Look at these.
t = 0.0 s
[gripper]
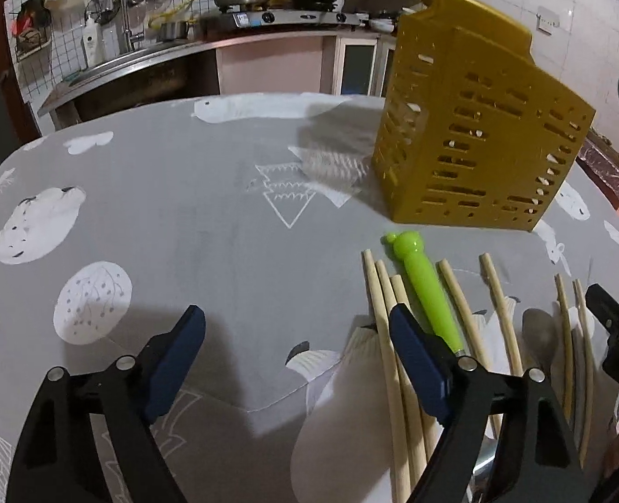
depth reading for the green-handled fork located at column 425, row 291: 13.5 cm
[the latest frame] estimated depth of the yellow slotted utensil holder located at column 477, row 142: 12.6 cm
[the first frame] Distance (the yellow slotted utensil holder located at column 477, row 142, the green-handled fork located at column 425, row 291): 9.1 cm
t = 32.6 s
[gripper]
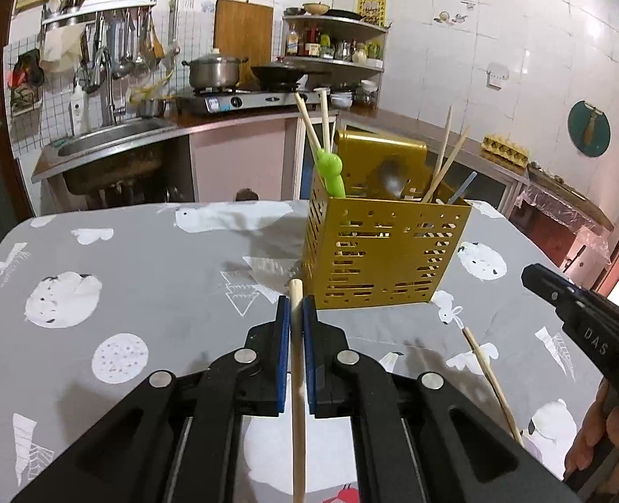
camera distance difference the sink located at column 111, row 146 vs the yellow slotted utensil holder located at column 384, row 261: 40.7 cm
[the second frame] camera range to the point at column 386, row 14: 135.2 cm
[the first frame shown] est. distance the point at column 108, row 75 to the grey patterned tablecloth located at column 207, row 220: 76.5 cm
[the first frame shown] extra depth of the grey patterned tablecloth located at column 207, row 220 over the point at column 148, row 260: 2.2 cm
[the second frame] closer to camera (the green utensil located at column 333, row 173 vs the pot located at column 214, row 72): the green utensil
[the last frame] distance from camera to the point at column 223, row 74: 99.0 cm
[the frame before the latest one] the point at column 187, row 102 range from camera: 26.4 cm
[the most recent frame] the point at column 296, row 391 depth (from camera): 10.5 cm
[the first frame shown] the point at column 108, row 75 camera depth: 49.0 cm
